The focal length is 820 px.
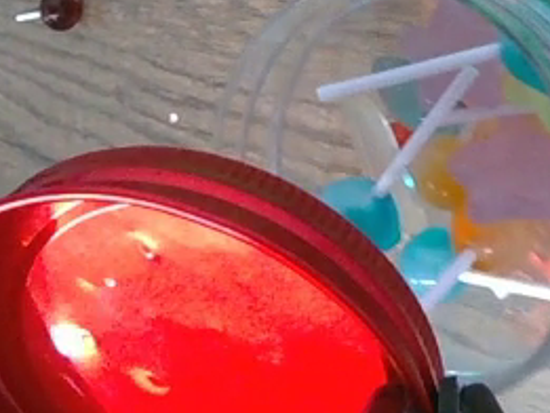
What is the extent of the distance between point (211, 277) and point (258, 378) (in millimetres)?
15

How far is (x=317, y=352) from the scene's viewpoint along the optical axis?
10.3 cm

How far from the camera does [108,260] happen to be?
4.30 inches

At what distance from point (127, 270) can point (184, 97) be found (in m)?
0.201

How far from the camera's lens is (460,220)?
0.140m

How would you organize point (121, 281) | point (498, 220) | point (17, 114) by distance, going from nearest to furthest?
point (121, 281) → point (498, 220) → point (17, 114)

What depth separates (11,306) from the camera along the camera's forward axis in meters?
0.117

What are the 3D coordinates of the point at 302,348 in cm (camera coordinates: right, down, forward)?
(0.4, 1.7, 10.3)

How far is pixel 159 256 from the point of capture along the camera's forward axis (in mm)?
106

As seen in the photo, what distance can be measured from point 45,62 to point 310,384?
27.7 cm

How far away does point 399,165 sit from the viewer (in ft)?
0.460

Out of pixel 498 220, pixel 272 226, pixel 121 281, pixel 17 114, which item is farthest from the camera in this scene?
pixel 17 114

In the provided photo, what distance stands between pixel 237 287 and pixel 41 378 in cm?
3.4

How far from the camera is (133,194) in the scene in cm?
9.1

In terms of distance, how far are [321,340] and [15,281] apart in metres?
0.042

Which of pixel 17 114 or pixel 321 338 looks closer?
pixel 321 338

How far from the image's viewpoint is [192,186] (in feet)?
0.304

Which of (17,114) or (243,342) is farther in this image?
(17,114)

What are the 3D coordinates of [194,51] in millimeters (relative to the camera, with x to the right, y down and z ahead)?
(-28, -55, 297)

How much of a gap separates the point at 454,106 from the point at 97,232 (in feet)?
0.203

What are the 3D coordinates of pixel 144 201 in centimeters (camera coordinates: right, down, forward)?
(-1.3, -0.1, 9.0)

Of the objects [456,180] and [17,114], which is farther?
[17,114]

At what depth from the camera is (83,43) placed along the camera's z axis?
33.5 centimetres
